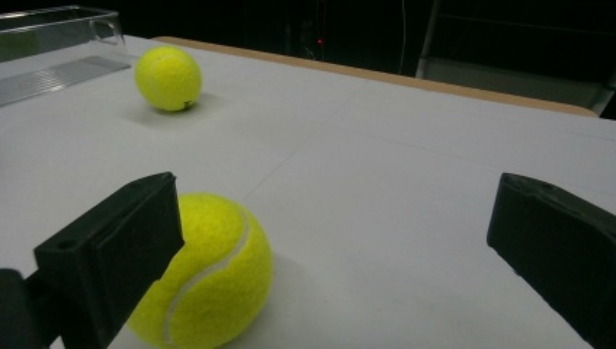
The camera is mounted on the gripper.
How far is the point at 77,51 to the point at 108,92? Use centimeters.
The distance separating the point at 77,51 and the point at 108,92 is roughly 6.8 centimetres.
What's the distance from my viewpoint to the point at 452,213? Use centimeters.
In this image, the depth of the point at 452,213 is roughly 21.8 centimetres.
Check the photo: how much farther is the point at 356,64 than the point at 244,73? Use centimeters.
The depth gap between the point at 244,73 and the farther point at 356,64 is 130.8 centimetres.
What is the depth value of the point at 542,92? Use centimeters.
Seen from the camera, the point at 542,92 lies at a depth of 131.2 centimetres.
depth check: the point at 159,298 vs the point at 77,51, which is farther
Comparing the point at 77,51 and the point at 159,298, the more distant object is the point at 77,51.
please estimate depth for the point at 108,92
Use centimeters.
The scene depth at the point at 108,92 is 38.5 centimetres.
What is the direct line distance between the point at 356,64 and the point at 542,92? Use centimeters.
The vector from the point at 356,64 to the point at 542,92 has a length of 87.8 centimetres.
